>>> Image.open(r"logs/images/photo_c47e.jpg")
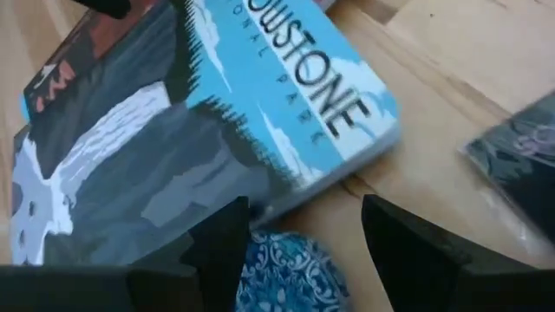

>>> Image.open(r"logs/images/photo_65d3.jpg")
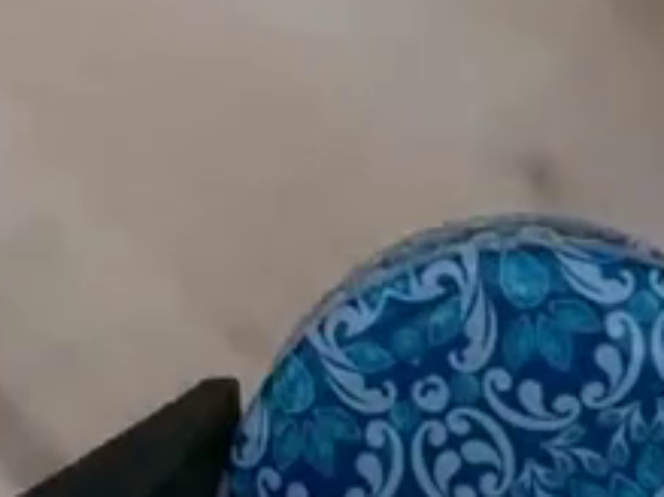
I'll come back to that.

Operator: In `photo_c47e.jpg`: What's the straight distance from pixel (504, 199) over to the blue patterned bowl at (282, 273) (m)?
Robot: 0.090
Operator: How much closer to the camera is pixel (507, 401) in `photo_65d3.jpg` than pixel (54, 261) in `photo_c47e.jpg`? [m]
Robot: 0.080
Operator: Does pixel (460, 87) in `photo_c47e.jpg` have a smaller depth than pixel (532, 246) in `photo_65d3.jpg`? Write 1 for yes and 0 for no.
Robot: 0
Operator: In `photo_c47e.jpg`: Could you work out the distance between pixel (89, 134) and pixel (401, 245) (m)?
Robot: 0.182
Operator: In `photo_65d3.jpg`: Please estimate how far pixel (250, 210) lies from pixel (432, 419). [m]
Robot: 0.091
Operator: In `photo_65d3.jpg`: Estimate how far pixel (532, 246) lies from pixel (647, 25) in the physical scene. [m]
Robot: 0.093
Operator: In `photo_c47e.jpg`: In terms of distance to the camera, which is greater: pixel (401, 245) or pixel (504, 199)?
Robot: pixel (504, 199)
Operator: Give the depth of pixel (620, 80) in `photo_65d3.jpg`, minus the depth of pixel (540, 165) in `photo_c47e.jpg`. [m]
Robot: 0.057
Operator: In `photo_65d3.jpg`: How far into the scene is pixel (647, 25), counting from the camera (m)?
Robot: 0.160
